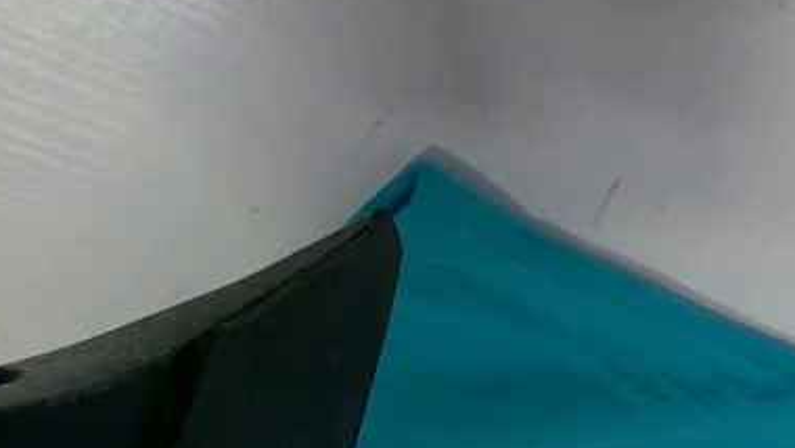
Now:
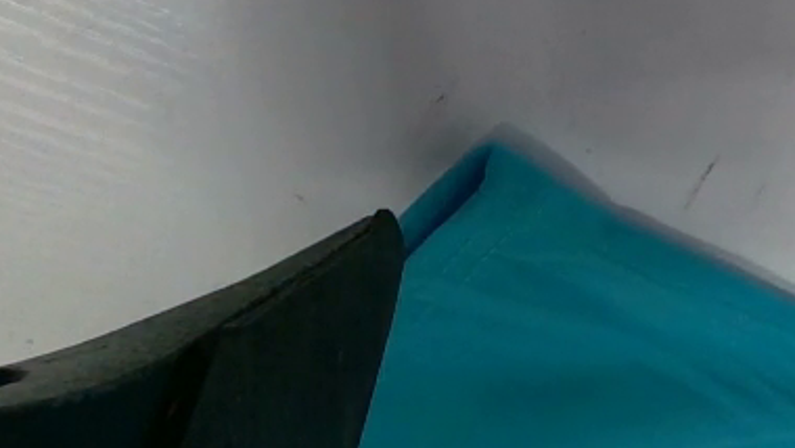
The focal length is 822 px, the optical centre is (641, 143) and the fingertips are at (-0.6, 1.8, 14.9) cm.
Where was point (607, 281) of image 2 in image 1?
[527, 287]
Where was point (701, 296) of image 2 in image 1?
[612, 302]
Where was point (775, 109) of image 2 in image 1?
[670, 135]
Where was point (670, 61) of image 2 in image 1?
[576, 92]
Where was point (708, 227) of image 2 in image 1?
[615, 239]
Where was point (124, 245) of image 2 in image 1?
[96, 252]
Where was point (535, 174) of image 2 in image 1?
[460, 190]
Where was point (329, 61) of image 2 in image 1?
[282, 91]
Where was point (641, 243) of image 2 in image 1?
[556, 253]
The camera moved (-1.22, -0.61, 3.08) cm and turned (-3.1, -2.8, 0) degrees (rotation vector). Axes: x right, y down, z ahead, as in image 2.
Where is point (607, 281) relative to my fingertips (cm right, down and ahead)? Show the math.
Match in image 1: (527, 287)
Lens distortion: small
Corrected for the turn = (527, 287) rotated by (3.1, 2.8, 0) degrees = (568, 241)
Shift in y = 241 - 281 = -40 px
Pixels from centre = 241 - 143 = 98 px
Depth = (focal length · move down - pixels from centre · move ahead) / shift = (822 · (-0.61) - 98 · 3.08) / (-40) = (-501.42 - 301.84) / (-40) = -803.26 / (-40) = 20.1 cm
Right of the camera = (x - centre x) · depth / focal length = (607 - 641) · 20.1 / 822 = -0.8 cm
Down from the camera = (y - centre y) · depth / focal length = (281 - 143) · 20.1 / 822 = 3.4 cm
From the fingertips = (right, down, depth) - fingertips = (-0.8, 3.4, 20.1) - (-0.6, 1.8, 14.9) = (-0.2, 1.6, 5.2) cm
Between the fingers? no
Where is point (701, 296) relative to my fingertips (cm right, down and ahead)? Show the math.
Match in image 1: (612, 302)
Lens distortion: small
Corrected for the turn = (612, 302) rotated by (3.1, 2.8, 0) degrees = (652, 256)
Shift in x = 652 - 701 = -49 px
Pixels from centre = 652 - 641 = 11 px
Depth = (focal length · move right - pixels from centre · move ahead) / shift = (822 · (-1.22) - 11 · 3.08) / (-49) = (-1002.84 - 33.88) / (-49) = -1036.72 / (-49) = 21.2 cm
Right of the camera = (x - centre x) · depth / focal length = (701 - 641) · 21.2 / 822 = 1.5 cm
Down from the camera = (y - centre y) · depth / focal length = (296 - 143) · 21.2 / 822 = 3.9 cm
From the fingertips = (right, down, depth) - fingertips = (1.5, 3.9, 21.2) - (-0.6, 1.8, 14.9) = (2.1, 2.1, 6.3) cm
Between the fingers? no
